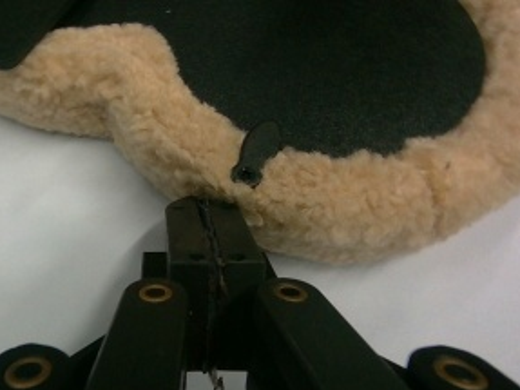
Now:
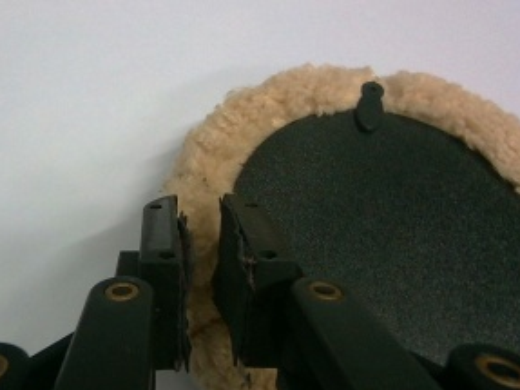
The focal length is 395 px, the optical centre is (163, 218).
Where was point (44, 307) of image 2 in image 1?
out of view
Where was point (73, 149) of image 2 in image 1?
out of view
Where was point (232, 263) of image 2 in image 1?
on the gripper
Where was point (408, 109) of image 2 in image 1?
out of view
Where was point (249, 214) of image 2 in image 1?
on the gripper
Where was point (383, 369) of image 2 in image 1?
on the gripper
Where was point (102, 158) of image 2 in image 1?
out of view
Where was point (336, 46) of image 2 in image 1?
out of view
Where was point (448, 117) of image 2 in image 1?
out of view
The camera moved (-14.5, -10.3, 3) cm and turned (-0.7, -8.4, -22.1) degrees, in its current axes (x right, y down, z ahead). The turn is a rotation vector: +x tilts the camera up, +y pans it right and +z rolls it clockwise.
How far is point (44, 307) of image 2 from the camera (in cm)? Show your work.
In image 1: out of view, so can't triangulate
Estimated depth ≈ 13.0 cm
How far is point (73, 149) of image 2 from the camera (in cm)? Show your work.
In image 1: out of view, so can't triangulate
Estimated depth ≈ 15.8 cm
